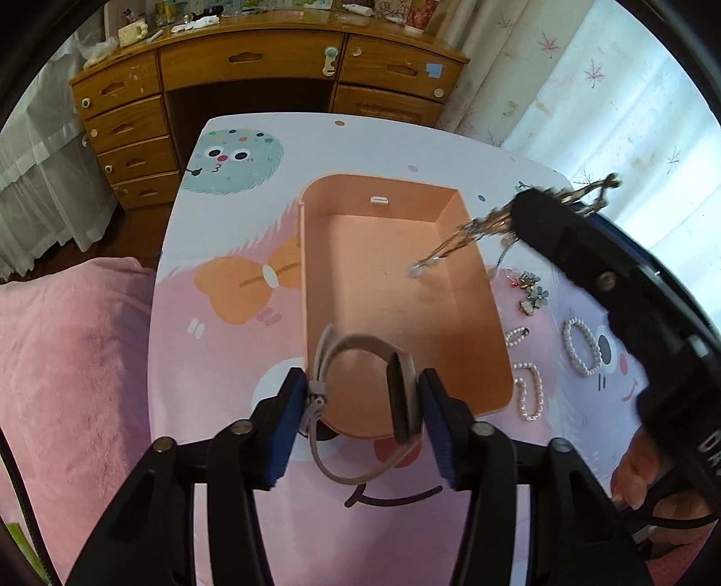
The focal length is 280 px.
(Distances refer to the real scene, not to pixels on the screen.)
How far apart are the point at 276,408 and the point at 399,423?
48 millimetres

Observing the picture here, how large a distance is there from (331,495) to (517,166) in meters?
0.500

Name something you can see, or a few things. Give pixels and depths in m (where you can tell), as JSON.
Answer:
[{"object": "comb", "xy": [477, 227]}, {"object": "watch", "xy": [399, 397], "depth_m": 0.107}, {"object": "flower brooch", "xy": [533, 295], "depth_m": 0.245}, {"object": "table", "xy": [216, 360], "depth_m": 0.165}, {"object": "peach tray", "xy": [311, 270]}, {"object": "small pearl bracelet", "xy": [581, 347]}]

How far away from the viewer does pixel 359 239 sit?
0.727 feet

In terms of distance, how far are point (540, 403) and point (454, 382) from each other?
0.100 meters

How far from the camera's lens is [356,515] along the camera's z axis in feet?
0.470

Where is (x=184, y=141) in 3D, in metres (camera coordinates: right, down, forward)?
(-0.577, -0.542, 0.659)

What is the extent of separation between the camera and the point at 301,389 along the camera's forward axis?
104 mm

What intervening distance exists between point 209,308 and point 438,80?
0.815 m

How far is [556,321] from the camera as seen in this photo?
24.5 centimetres

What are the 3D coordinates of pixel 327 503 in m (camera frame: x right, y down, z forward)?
(-0.020, 0.126, 0.143)

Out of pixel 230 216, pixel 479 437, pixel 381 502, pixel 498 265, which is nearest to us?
pixel 479 437

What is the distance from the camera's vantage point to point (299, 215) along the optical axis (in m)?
0.164

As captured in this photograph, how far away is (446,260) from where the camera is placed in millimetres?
230

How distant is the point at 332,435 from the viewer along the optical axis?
163 mm

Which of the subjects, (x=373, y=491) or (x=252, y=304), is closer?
(x=373, y=491)

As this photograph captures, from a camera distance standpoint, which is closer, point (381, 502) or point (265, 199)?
point (381, 502)

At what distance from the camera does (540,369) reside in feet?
0.711
